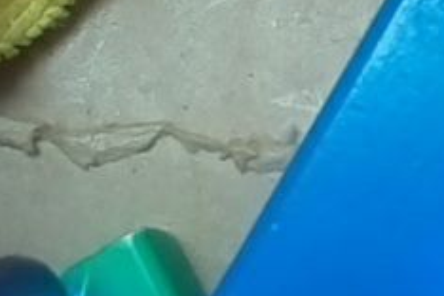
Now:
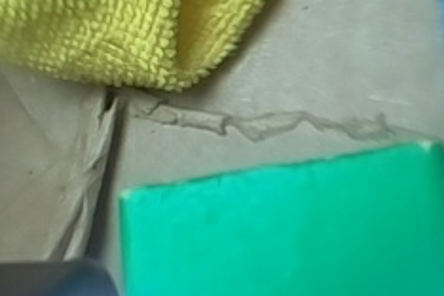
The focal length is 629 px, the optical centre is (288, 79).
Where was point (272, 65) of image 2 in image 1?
[123, 45]
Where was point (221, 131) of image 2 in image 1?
[30, 150]
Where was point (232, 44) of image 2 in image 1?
[60, 8]
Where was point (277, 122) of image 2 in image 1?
[124, 138]
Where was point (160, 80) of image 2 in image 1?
out of view
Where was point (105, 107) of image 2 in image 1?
out of view
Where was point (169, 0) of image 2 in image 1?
out of view
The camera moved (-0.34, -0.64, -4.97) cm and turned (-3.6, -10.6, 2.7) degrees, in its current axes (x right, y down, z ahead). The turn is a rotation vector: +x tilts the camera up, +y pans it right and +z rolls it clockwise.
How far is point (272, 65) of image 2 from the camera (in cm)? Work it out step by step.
Same point in image 1: (123, 45)
Lens distortion: small
Corrected for the turn = (123, 45) rotated by (3.6, 10.6, -2.7) degrees = (240, 12)
Disparity in y = 12 - 65 = -53 px
Pixels from centre = 12 - 79 = -67 px
Depth = (focal length * move down - pixels from centre * move ahead) / disparity = (629 * (-0.64) - (-67) * (-4.97)) / (-53) = (-402.56 - 332.99) / (-53) = -735.55 / (-53) = 13.9 cm
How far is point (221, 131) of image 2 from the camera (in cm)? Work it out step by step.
Same point in image 1: (30, 150)
Lens distortion: small
Corrected for the turn = (30, 150) rotated by (3.6, 10.6, -2.7) degrees = (161, 116)
Disparity in x = 161 - 221 = -60 px
Pixels from centre = 161 - 288 = -127 px
Depth = (focal length * move right - pixels from centre * move ahead) / disparity = (629 * (-0.34) - (-127) * (-4.97)) / (-60) = (-213.86 - 631.19) / (-60) = -845.05 / (-60) = 14.1 cm
